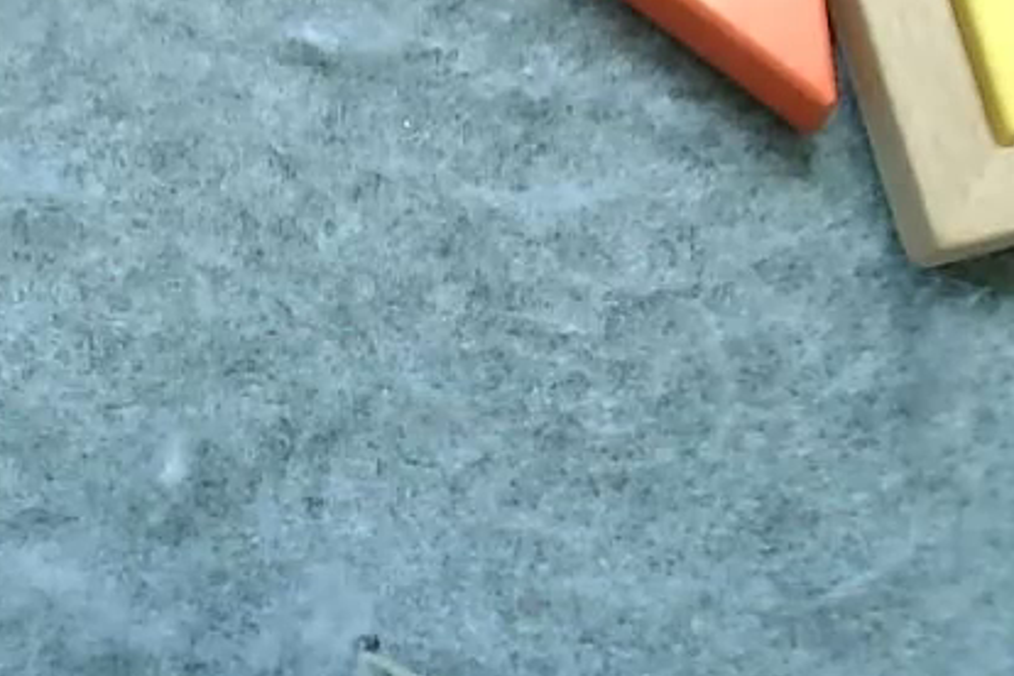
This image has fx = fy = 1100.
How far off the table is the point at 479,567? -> Its height is 0 mm.
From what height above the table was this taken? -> The camera is at 132 mm.
